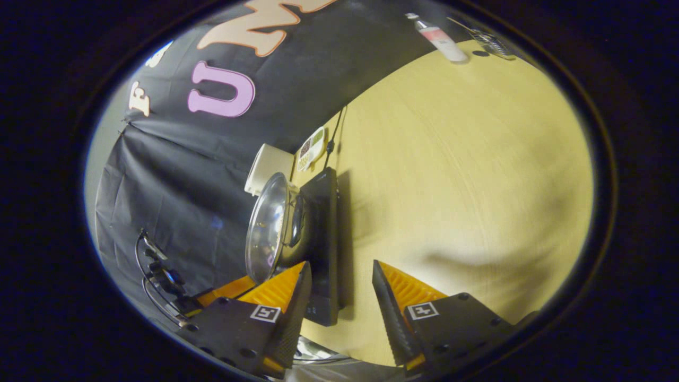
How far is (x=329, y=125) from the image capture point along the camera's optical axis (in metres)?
0.561

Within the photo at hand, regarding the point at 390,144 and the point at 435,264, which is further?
the point at 390,144

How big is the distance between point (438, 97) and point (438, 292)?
358 mm

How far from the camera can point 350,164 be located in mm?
389

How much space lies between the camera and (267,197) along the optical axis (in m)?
0.368

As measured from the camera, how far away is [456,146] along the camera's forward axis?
19.9 centimetres

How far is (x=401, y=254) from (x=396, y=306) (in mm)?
155

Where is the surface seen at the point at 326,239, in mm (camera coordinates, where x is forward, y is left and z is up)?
(268, 22, -82)

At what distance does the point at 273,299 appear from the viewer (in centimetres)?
8.2

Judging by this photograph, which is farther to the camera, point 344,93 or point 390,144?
point 344,93

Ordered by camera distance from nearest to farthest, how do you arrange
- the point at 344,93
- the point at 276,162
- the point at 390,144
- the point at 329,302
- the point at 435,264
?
the point at 435,264 → the point at 329,302 → the point at 390,144 → the point at 344,93 → the point at 276,162

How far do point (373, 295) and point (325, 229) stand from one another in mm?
148

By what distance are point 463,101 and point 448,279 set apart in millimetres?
319

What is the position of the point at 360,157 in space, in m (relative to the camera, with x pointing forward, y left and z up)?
(0.368, -0.047, 0.097)

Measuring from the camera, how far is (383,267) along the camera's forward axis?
0.418ft

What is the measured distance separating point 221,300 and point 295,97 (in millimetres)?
600

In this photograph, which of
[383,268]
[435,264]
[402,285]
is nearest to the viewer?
[402,285]

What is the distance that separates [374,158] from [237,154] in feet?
2.185

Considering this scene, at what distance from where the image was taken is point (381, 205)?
280 mm

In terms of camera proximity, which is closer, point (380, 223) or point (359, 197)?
point (380, 223)

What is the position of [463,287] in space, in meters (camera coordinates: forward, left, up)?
(0.132, -0.145, -0.122)

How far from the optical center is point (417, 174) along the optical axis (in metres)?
0.242

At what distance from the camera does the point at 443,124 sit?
0.224m
